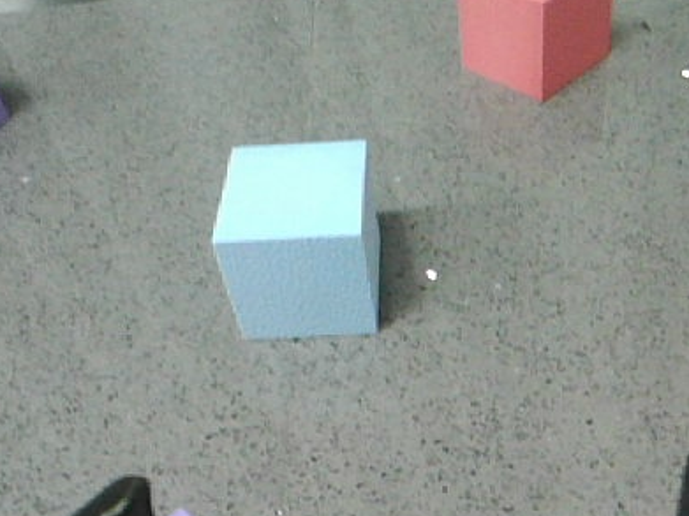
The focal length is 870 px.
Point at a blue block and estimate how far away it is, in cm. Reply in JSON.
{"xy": [298, 224], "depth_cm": 34.4}
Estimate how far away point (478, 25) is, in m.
0.49
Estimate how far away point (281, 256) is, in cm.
34.6
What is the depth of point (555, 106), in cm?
48.2
